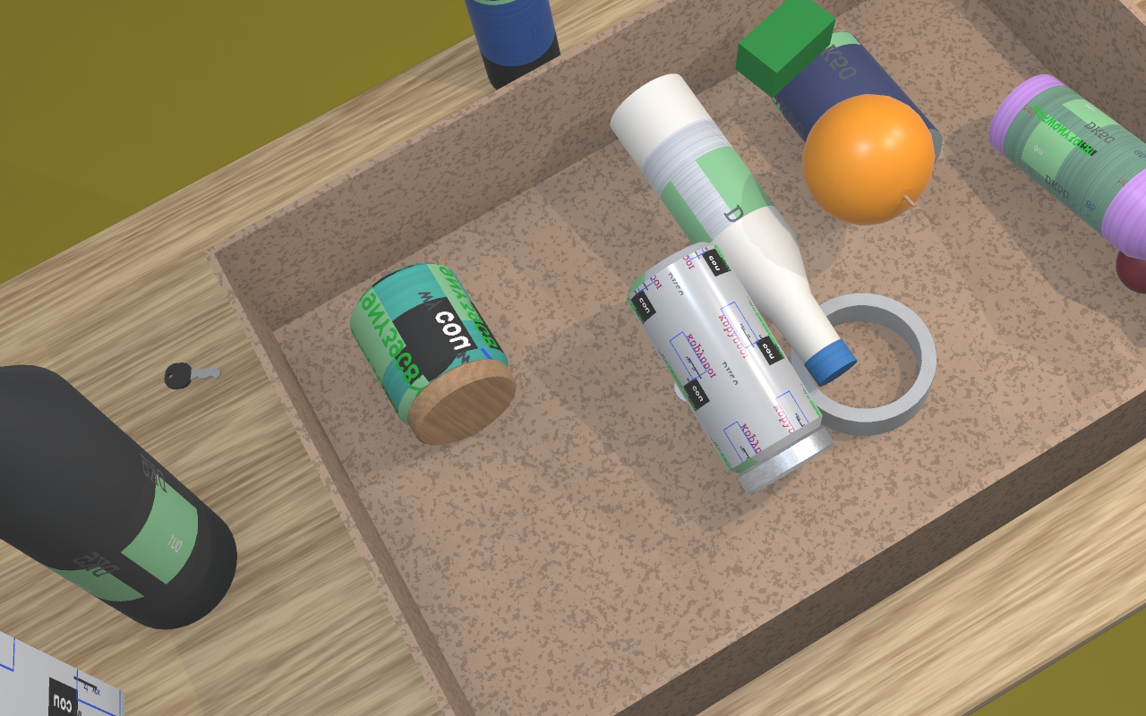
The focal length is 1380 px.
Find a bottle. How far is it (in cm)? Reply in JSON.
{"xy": [728, 214], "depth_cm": 90.0}
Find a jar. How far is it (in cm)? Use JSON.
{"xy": [728, 365], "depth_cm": 84.9}
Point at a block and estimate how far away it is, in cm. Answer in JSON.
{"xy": [784, 44], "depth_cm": 92.6}
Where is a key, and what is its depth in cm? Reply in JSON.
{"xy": [187, 375], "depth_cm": 100.1}
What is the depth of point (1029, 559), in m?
0.866
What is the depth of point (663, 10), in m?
0.943
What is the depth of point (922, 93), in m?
1.020
